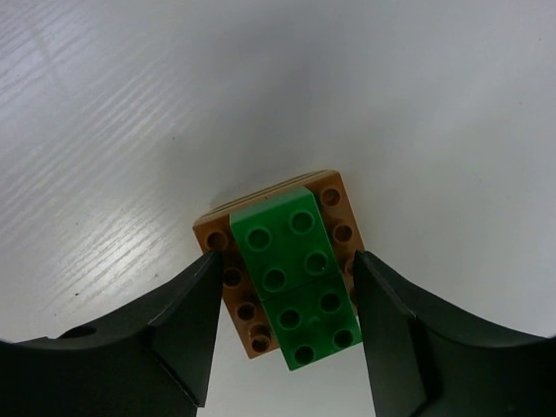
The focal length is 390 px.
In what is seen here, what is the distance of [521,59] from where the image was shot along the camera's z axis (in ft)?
0.590

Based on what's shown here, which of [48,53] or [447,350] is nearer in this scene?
[447,350]

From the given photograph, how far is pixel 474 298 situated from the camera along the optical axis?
0.200m

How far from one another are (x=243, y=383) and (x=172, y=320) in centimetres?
12.4

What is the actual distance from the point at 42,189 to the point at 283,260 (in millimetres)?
111

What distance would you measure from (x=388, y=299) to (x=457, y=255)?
117 mm

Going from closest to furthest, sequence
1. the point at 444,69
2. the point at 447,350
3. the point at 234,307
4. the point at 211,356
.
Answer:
the point at 447,350, the point at 211,356, the point at 234,307, the point at 444,69

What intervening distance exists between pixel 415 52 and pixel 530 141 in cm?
7.5

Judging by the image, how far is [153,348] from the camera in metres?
0.078

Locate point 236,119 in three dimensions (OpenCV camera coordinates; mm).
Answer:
(-18, -39, 172)

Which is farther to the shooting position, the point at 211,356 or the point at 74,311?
the point at 74,311

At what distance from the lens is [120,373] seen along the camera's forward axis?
0.209 ft

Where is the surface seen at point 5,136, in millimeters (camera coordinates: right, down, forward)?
(-113, -30, 164)

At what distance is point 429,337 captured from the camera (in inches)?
2.75

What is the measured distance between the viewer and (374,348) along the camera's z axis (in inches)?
4.57

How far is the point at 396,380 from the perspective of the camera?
9.1 cm

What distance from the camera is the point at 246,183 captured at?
0.178m

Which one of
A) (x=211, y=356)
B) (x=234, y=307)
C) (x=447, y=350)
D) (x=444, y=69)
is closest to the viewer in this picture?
(x=447, y=350)

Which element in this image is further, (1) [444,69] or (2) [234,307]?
(1) [444,69]

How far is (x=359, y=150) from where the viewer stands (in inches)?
7.08

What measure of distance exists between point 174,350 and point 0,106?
5.36 inches

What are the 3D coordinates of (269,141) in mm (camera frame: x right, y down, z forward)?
(-4, -30, 175)

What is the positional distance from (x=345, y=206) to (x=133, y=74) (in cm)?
10.4
